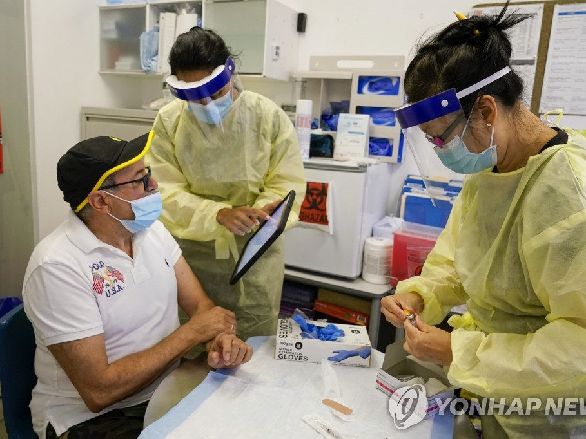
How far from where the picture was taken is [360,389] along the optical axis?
3.90 feet

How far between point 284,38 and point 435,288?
1.94 metres

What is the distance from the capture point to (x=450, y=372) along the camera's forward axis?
949 millimetres

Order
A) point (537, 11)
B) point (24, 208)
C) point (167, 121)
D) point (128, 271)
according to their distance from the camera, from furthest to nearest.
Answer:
1. point (24, 208)
2. point (537, 11)
3. point (167, 121)
4. point (128, 271)

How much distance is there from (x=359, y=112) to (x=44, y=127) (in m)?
1.94

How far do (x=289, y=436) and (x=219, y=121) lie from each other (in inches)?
42.2

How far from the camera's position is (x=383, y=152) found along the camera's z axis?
2559 mm

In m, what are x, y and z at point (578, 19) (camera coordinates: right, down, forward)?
(1.38, -0.96, 2.20)

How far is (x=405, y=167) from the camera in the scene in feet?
8.89

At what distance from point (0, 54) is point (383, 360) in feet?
8.55

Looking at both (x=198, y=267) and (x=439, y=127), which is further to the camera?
(x=198, y=267)

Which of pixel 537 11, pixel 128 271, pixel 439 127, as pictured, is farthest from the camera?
pixel 537 11

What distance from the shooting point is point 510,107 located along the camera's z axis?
0.98 meters

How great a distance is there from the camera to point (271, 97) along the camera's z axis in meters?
2.96

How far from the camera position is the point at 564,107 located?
2304 millimetres

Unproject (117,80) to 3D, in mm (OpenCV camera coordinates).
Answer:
(-1273, -1008, 3313)

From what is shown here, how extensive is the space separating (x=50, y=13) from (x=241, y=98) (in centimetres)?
188

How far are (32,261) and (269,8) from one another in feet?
6.28

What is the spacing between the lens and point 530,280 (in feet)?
3.07

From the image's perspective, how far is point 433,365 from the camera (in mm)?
1252

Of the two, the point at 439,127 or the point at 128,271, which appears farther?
the point at 128,271

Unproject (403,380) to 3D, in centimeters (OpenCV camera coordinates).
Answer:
(29, 42, 120)

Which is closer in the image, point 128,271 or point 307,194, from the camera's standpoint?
point 128,271
